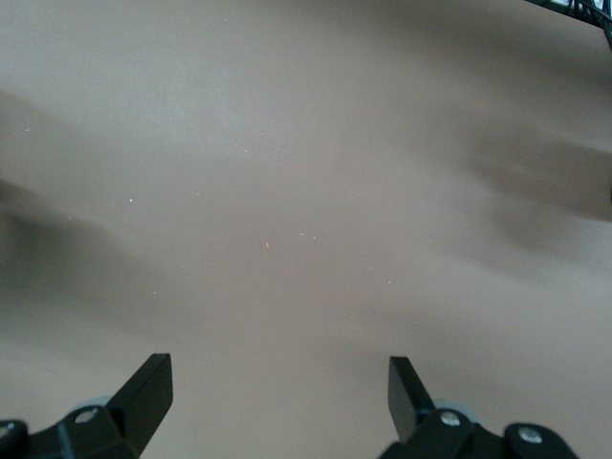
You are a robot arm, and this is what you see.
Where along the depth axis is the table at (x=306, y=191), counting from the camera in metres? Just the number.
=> 0.553
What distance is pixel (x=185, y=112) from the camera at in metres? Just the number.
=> 0.548
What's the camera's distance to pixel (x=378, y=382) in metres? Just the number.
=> 0.578
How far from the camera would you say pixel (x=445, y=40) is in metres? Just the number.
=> 0.525
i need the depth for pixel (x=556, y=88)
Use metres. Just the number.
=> 0.526
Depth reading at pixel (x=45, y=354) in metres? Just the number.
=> 0.593
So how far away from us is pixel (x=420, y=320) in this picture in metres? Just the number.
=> 0.567
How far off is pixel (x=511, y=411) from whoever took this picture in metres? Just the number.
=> 0.575
